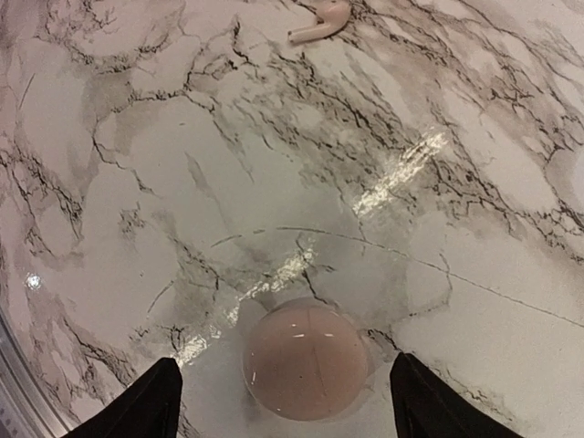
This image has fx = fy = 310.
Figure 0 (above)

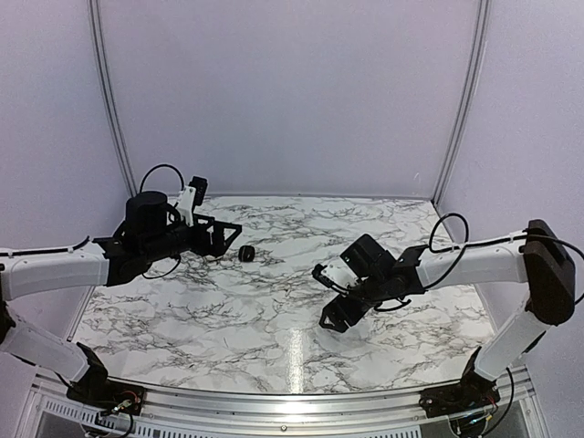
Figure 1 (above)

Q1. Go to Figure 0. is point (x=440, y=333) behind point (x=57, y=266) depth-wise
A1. No.

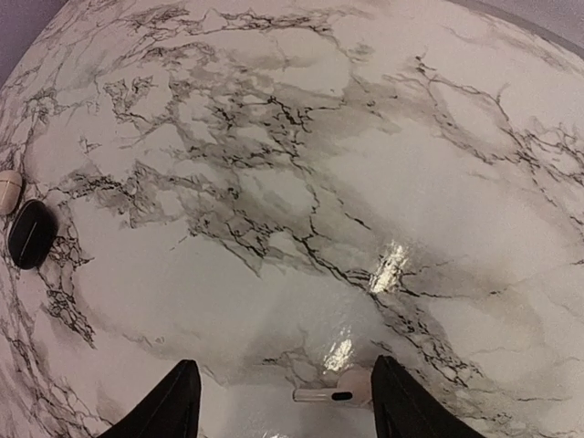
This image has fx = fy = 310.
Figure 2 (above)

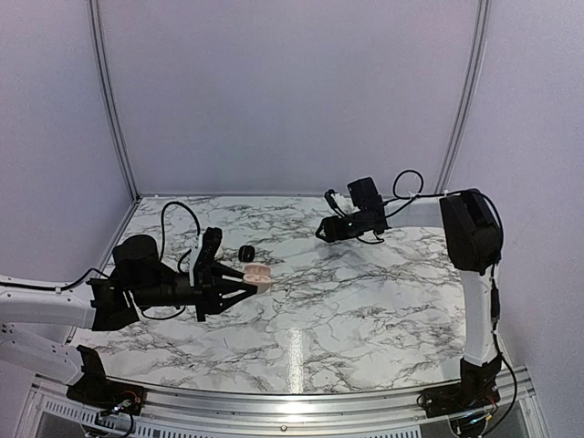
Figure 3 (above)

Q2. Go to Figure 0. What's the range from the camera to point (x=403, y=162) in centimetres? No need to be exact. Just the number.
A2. 12

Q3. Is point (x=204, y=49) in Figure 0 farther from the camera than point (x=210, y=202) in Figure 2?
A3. No.

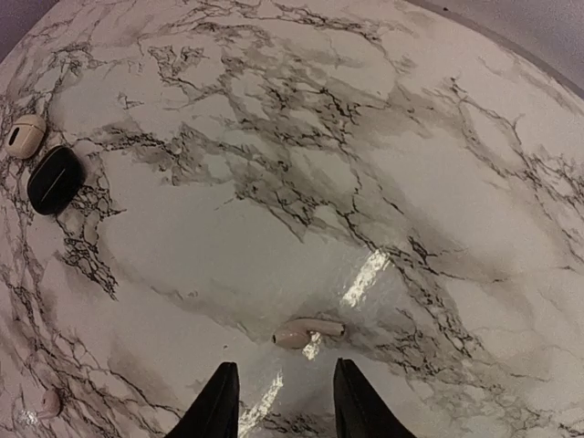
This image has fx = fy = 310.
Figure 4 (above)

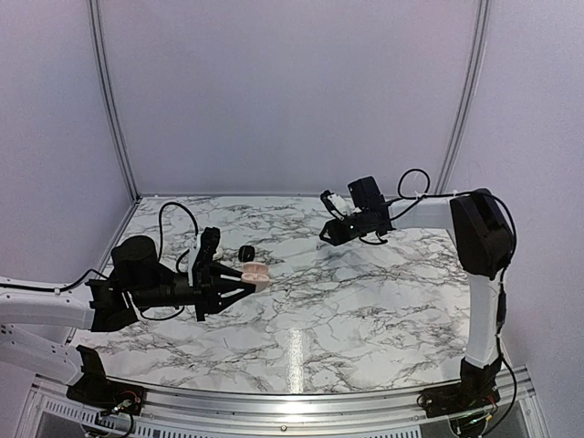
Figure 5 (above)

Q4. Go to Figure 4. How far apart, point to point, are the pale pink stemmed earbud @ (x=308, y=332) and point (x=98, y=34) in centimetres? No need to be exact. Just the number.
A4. 38

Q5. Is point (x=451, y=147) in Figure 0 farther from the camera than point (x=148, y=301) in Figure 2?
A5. No.

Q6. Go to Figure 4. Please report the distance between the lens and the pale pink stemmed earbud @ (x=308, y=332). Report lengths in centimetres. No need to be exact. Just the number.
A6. 15

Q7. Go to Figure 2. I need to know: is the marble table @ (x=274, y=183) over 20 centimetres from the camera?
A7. No.

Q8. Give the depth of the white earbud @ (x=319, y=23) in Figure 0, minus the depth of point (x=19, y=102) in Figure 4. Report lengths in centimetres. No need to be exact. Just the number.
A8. -15

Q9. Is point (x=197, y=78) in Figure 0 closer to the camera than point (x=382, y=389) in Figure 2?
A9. No.

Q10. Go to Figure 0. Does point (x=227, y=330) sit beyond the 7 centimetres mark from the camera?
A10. Yes.

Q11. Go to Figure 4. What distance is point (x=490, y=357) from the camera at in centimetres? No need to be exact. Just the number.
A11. 13

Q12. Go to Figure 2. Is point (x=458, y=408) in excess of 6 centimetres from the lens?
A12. Yes.

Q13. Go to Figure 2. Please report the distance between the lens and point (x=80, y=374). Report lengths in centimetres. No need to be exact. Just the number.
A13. 16

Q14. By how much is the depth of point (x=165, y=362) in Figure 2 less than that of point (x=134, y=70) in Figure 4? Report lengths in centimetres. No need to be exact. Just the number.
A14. 9

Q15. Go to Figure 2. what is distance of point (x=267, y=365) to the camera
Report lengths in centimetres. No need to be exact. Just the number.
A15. 13

